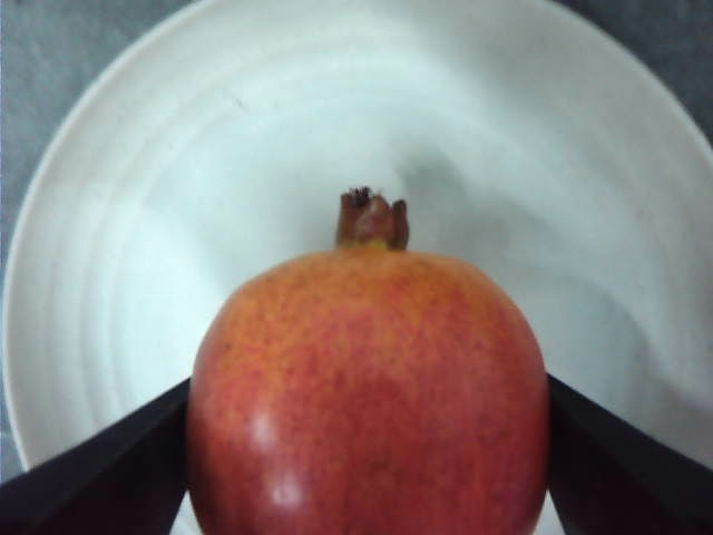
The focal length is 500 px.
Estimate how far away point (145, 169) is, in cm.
15.9
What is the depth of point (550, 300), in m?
0.144
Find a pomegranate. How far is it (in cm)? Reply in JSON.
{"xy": [368, 400], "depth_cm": 7.9}
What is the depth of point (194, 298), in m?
0.159
